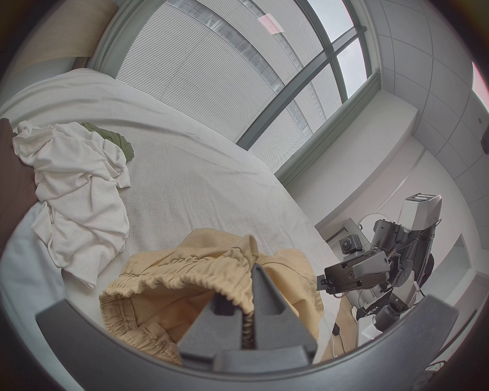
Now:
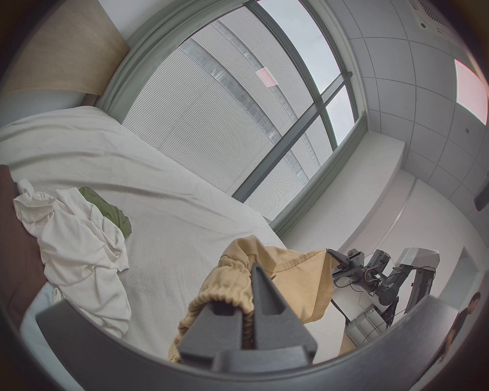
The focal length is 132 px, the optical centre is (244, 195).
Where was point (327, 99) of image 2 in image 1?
[338, 48]
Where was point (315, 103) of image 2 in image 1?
[325, 51]
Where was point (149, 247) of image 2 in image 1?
[153, 170]
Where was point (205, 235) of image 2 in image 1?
[210, 167]
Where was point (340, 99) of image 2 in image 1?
[353, 50]
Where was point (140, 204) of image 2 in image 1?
[142, 136]
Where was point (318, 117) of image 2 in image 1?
[328, 65]
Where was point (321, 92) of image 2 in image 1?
[332, 41]
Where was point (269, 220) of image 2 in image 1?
[272, 170]
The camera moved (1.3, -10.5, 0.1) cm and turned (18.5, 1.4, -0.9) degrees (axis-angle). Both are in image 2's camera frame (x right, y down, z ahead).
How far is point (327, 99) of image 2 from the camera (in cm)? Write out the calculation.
In image 1: (338, 48)
Lens distortion: too large to triangulate
Depth by eye: about 126.4 cm
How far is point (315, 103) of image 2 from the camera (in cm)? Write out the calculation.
In image 1: (325, 51)
Lens distortion: too large to triangulate
Depth by eye: about 133.9 cm
